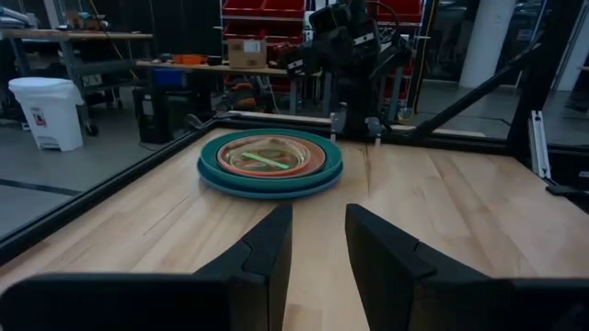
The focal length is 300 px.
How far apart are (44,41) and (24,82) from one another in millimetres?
1059

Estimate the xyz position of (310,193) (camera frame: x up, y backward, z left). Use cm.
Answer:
(-4.0, -48.4, -2.3)

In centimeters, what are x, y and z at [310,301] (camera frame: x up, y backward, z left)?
(-12.9, -28.9, -1.4)

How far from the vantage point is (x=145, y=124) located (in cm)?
314.4

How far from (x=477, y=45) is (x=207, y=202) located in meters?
5.878

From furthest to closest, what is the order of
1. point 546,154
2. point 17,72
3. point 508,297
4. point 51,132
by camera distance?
point 17,72
point 51,132
point 546,154
point 508,297

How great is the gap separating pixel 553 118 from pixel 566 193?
16.084 feet

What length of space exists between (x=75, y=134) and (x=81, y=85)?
27.76 inches

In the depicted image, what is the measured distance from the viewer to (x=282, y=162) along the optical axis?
20.46 inches

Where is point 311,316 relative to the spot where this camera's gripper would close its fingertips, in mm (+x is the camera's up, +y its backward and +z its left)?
(-117, -164, -4)

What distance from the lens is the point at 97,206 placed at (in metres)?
0.426

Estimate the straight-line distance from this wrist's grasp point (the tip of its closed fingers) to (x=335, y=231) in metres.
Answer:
0.295

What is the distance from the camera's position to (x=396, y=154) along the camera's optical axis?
663 millimetres

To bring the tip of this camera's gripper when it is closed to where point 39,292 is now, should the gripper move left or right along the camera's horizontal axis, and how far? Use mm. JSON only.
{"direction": "left", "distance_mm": 40}

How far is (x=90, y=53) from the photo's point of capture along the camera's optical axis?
11.513 ft

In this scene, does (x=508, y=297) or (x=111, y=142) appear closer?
(x=508, y=297)

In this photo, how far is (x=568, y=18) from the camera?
1.850ft

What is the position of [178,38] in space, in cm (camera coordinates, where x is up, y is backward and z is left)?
(181.1, -410.5, 164.2)

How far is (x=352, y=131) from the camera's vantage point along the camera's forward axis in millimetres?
739

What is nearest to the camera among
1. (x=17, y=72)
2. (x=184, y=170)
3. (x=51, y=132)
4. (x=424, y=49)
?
(x=184, y=170)

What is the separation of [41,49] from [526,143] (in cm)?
463.7

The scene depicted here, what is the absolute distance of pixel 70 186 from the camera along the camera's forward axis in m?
2.246

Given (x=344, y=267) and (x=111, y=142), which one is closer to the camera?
(x=344, y=267)

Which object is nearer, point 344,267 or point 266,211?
point 344,267

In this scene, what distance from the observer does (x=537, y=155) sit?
0.606 m

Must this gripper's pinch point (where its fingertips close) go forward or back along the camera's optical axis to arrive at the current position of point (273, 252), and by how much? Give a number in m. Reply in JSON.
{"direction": "back", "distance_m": 0.041}

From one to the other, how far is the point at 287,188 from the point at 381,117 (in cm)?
40.9
